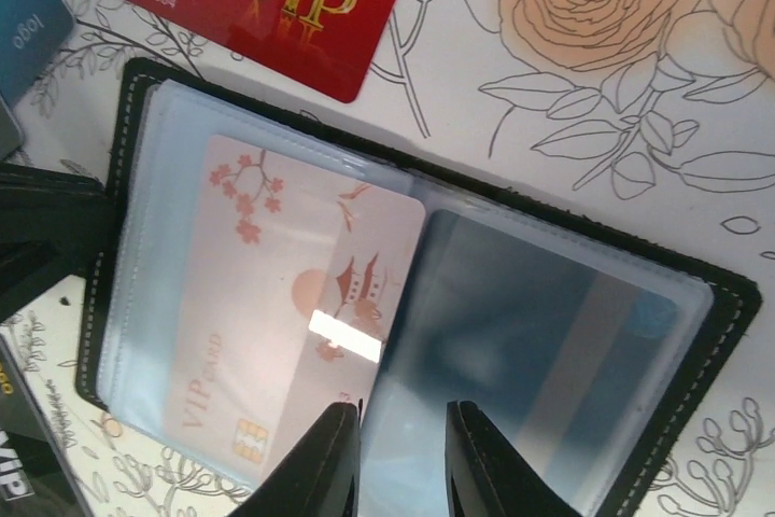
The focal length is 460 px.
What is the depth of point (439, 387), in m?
0.109
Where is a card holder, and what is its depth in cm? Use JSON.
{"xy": [547, 320], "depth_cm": 10.1}
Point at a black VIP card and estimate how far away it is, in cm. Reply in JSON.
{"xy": [2, 465], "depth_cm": 16.6}
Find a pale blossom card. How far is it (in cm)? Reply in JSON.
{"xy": [307, 236], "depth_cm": 10.6}
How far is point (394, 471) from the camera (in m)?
0.116
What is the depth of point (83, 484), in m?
0.160
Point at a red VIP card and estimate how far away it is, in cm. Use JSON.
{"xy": [310, 38], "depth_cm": 10.7}
